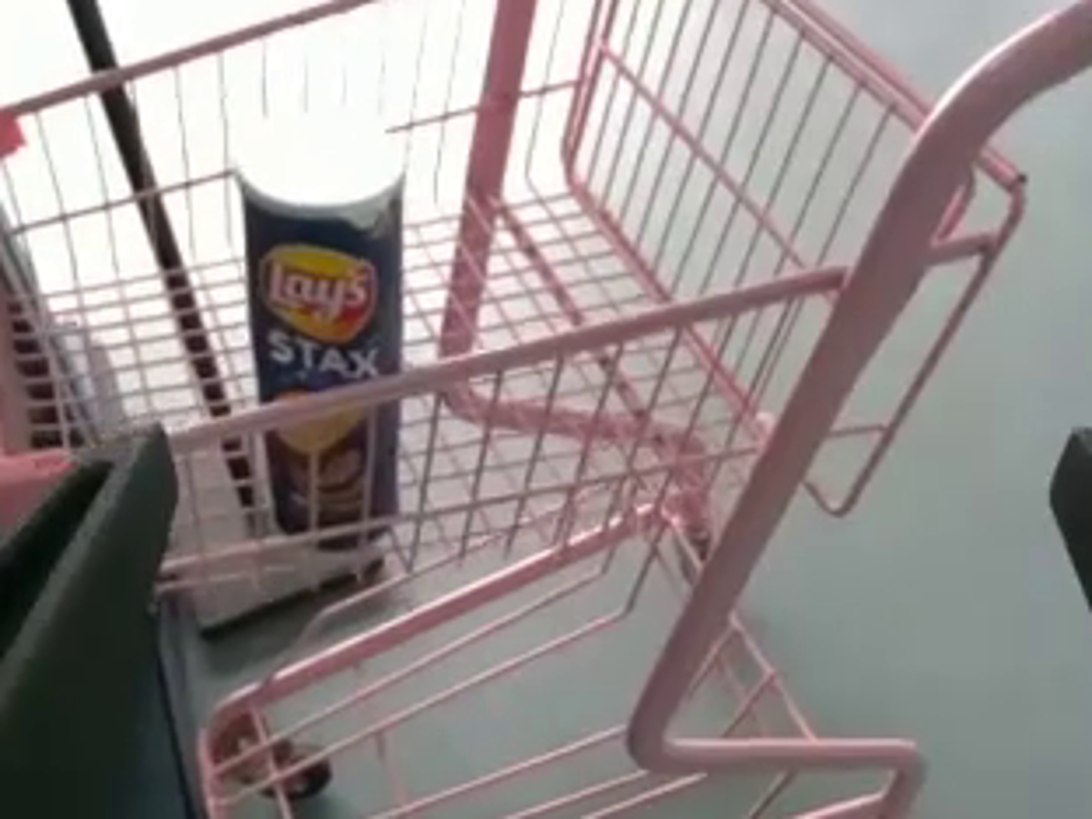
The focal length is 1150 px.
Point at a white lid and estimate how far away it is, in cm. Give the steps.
Pixel: (320, 159)
Opposite edges: (235, 148), (401, 176)
Span in the image = √((401 − 235)² + (176 − 148)²) = 168 px
Actual span ≈ 6.8 cm
Distance = focal length × actual span ÷ span in the image = 1150 × 6.8 ÷ 168 = 46.5 cm
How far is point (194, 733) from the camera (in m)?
1.155
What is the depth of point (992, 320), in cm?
163.1
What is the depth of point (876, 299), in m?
0.480
